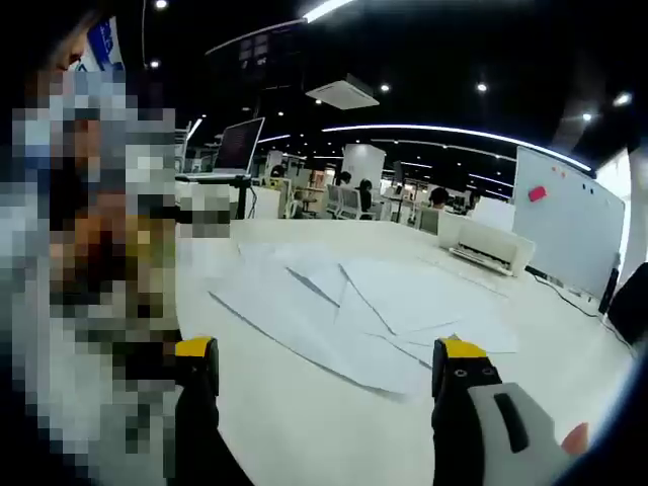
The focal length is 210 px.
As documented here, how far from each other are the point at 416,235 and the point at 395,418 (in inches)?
36.27

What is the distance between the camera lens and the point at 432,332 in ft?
0.756

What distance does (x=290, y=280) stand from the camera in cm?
31.7

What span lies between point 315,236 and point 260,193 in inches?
66.05

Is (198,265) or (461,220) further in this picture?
(461,220)

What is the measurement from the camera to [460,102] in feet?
7.943

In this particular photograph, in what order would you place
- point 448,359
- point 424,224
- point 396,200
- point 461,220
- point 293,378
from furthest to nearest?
1. point 396,200
2. point 424,224
3. point 461,220
4. point 293,378
5. point 448,359

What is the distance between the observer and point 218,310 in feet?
0.699

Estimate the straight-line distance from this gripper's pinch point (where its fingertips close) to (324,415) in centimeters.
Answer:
6.8

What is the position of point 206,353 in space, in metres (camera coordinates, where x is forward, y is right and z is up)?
(0.080, -0.056, -0.051)

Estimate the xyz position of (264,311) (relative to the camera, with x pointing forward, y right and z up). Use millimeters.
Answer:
(231, -70, -75)

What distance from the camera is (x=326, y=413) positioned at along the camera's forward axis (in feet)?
0.391

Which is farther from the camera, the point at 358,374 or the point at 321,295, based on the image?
the point at 321,295

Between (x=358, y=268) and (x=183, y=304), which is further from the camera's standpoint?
(x=358, y=268)

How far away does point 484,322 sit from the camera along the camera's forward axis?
0.846ft

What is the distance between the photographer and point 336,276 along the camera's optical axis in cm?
35.7

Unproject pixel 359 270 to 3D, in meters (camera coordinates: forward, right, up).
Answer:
(0.403, 0.066, -0.047)

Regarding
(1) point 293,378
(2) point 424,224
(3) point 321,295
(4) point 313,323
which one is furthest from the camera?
(2) point 424,224

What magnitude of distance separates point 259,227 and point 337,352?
49.7cm

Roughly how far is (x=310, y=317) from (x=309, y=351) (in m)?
0.058

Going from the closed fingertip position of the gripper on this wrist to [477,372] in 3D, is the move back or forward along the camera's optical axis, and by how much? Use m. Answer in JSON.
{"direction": "back", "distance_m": 0.065}

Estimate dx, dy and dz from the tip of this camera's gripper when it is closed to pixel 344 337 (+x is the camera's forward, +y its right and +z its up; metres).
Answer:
(0.082, 0.009, -0.041)

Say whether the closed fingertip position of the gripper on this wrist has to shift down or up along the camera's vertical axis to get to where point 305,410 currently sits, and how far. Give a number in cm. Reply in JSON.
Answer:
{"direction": "down", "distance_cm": 6.3}

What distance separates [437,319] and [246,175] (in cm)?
75.7

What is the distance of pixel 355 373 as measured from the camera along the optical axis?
6.41 inches

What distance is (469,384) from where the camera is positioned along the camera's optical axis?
0.057 m

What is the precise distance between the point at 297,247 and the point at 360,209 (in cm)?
288.2
